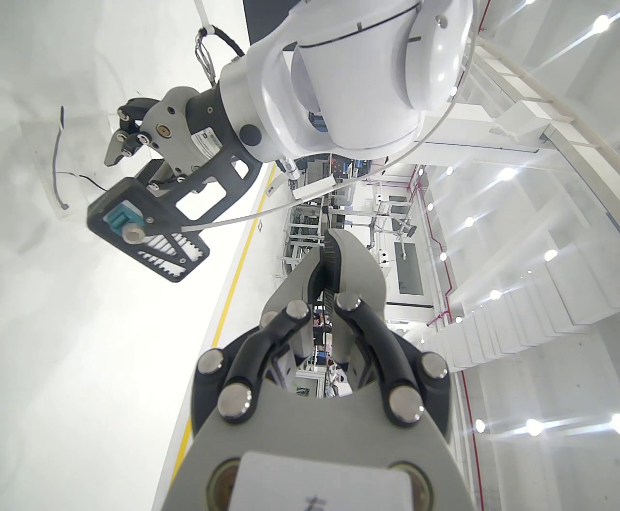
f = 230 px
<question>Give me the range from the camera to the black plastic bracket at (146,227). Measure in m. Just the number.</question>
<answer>0.15</answer>
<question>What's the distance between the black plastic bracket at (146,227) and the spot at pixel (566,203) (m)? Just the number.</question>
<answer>4.61</answer>
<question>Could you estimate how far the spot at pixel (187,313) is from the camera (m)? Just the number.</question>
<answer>0.42</answer>
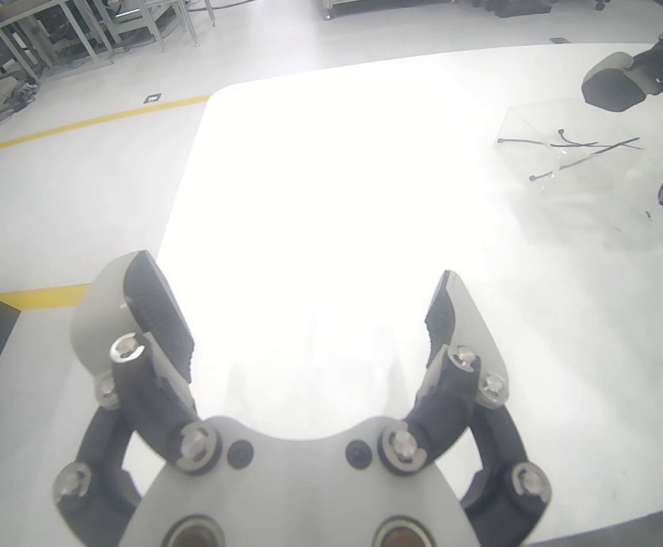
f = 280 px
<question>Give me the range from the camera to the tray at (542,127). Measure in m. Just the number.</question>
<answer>0.34</answer>
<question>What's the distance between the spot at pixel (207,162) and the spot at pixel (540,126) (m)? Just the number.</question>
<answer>0.42</answer>
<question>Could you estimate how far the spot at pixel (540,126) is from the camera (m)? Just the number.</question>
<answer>0.34</answer>
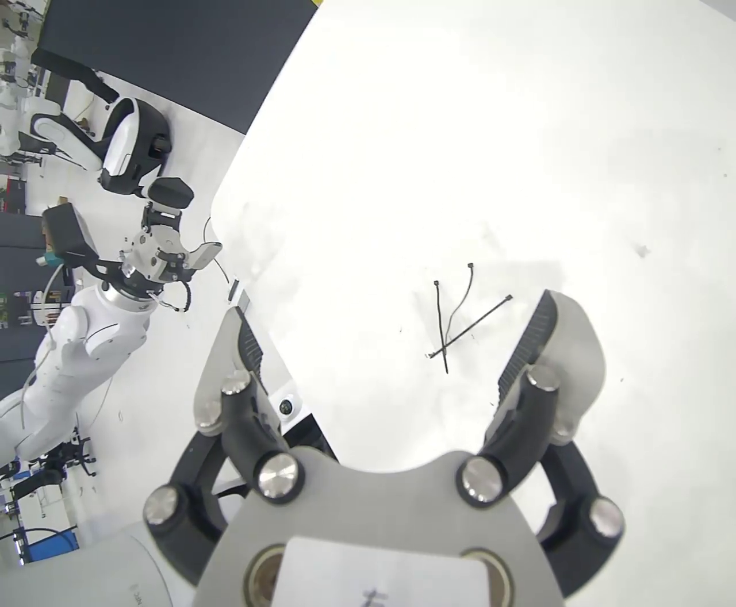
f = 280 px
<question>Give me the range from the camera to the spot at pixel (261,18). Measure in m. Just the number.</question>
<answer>1.19</answer>
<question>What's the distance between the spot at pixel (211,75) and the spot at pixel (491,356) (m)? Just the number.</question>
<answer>1.79</answer>
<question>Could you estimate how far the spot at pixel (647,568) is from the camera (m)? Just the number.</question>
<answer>0.20</answer>
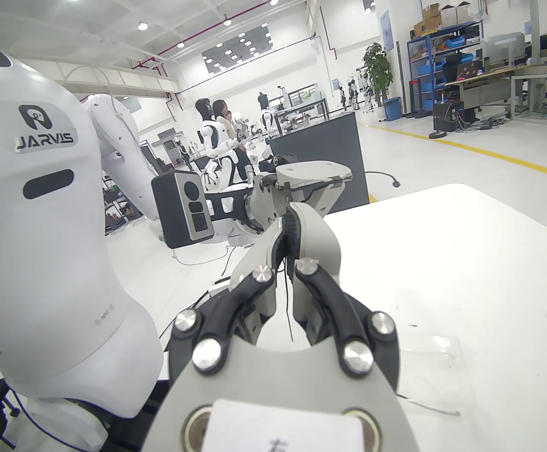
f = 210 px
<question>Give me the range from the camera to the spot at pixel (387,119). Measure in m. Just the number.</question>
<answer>5.17</answer>
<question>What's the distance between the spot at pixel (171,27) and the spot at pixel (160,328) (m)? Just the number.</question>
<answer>6.45</answer>
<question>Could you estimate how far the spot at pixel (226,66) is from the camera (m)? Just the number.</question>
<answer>6.02</answer>
